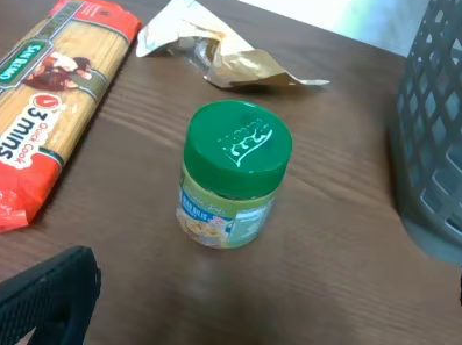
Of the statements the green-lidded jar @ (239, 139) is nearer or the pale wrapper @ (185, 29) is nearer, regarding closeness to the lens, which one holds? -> The green-lidded jar is nearer
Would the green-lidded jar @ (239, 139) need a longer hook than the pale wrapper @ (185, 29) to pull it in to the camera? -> No
